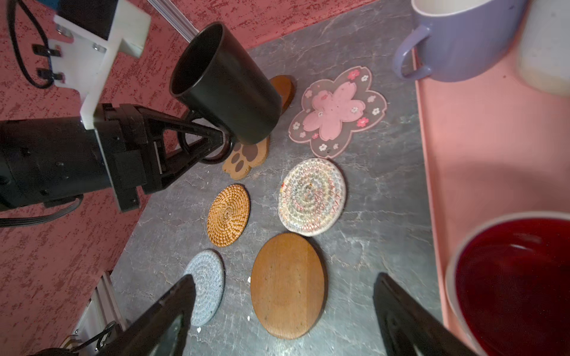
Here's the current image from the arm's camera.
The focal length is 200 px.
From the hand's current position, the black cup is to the left.
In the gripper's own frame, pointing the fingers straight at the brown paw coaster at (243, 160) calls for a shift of 71 millimetres to the left and 71 millimetres down.
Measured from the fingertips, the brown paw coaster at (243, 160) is 320 millimetres away.
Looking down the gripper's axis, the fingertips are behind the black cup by 136 millimetres.
